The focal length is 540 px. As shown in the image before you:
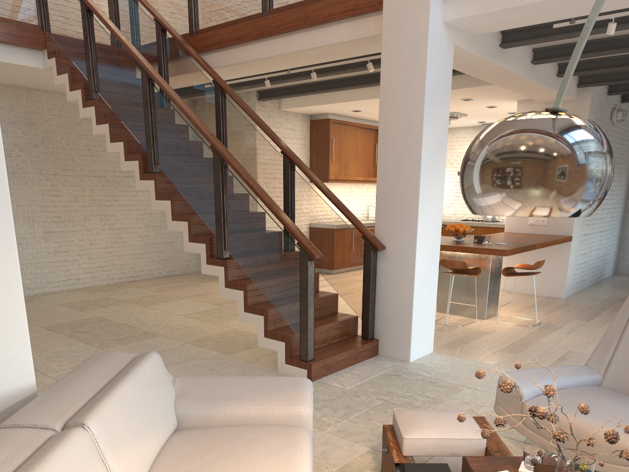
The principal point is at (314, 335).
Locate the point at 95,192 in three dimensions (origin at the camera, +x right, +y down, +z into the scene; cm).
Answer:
(-342, -225, 837)

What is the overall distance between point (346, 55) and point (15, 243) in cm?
439

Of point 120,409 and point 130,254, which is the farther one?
point 130,254

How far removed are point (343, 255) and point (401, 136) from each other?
1.20 meters

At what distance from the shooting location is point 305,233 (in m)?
5.39

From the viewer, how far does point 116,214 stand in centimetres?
870

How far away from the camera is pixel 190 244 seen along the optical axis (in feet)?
16.8

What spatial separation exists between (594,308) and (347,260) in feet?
13.6

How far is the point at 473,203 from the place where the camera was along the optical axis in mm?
1188

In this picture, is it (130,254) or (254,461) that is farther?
(130,254)

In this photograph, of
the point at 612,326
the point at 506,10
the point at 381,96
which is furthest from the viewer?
the point at 381,96

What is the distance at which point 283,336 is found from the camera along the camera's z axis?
4.55m

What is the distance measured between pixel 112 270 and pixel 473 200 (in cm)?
852

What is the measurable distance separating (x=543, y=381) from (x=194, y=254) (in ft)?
26.2

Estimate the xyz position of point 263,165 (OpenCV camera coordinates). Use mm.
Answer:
(-534, -1779, 5578)

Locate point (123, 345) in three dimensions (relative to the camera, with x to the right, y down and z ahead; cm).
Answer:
(-193, 10, 542)

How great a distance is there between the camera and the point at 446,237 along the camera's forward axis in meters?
7.31

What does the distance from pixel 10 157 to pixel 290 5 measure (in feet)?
14.9

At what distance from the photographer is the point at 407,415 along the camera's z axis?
2787 mm

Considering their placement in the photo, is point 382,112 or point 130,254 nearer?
point 382,112

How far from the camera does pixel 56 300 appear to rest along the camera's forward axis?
7519mm

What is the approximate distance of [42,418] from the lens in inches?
76.1

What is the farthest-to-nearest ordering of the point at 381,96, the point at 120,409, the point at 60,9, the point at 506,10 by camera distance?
the point at 60,9 > the point at 381,96 > the point at 506,10 > the point at 120,409
